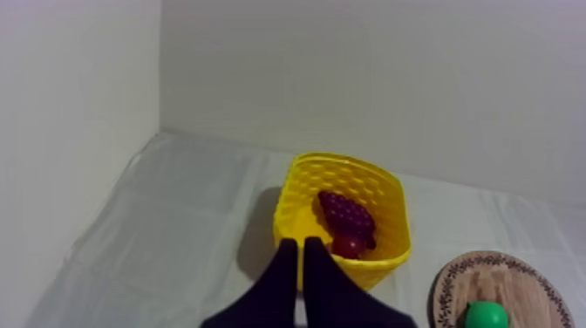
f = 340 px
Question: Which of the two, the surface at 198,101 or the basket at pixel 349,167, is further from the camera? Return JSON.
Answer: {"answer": "surface at 198,101"}

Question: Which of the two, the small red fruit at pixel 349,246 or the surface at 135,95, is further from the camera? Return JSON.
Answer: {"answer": "surface at 135,95"}

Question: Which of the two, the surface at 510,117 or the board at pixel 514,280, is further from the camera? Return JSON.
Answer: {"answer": "surface at 510,117"}

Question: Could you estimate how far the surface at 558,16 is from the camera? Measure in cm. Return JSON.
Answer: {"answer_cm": 52.4}

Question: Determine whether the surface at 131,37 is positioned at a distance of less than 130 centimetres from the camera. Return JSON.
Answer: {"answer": true}

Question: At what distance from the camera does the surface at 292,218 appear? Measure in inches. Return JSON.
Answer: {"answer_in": 23.0}

